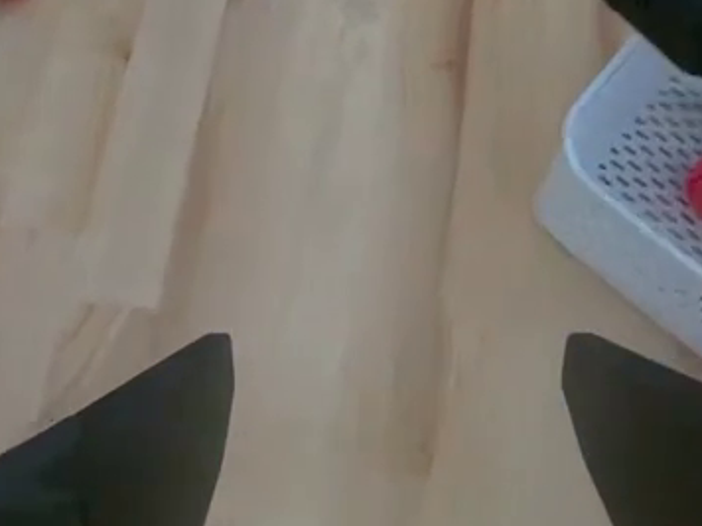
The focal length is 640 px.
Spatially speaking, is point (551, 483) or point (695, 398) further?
point (551, 483)

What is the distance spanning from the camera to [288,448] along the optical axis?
0.974 ft

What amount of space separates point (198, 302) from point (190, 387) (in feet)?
0.774

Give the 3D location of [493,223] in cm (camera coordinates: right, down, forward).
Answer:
(7.2, -2.0, 32.1)

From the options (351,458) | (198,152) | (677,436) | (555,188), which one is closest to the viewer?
(677,436)

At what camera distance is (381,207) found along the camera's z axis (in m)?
0.324

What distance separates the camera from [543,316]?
0.310 m

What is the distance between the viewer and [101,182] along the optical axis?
1.079 feet

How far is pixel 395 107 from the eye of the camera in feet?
1.105

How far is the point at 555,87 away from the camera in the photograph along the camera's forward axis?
338 mm

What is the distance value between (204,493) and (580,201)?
210 millimetres

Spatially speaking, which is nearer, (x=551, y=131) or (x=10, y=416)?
(x=10, y=416)

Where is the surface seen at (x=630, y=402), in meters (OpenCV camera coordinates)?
(0.038, 0.019, 0.087)

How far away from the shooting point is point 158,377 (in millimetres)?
86

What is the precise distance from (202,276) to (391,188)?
105 mm

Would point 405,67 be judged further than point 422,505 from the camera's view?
Yes

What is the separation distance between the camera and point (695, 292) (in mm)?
244

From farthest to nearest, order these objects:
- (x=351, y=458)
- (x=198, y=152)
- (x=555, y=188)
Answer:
(x=198, y=152), (x=351, y=458), (x=555, y=188)

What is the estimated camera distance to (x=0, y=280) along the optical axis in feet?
1.041

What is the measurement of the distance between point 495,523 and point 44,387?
21.9cm

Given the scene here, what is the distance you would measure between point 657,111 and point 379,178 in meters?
0.150

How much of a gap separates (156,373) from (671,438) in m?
0.067

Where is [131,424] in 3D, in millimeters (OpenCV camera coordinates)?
(-24, 18, 71)
